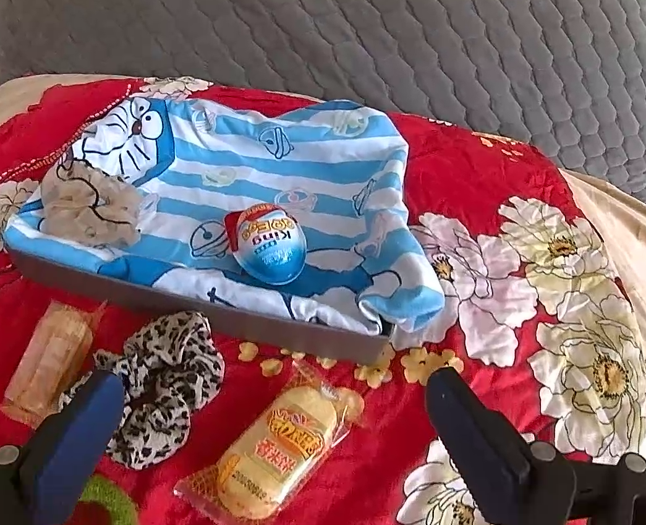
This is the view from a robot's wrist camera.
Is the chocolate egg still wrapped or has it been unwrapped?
Still wrapped

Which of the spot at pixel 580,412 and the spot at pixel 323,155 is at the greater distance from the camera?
spot at pixel 323,155

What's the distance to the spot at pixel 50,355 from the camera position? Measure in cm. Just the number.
19.0

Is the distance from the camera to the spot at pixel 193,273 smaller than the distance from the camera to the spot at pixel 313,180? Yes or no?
Yes

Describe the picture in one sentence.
A gripper's dark fingers reach over a red floral cloth holding packaged snacks, a leopard-print scrunchie and a shallow box lined with blue-and-white striped cartoon fabric, with a beige scrunchie and a chocolate egg in it.

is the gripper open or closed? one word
Open

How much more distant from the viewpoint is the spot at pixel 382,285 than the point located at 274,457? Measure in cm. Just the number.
6.2

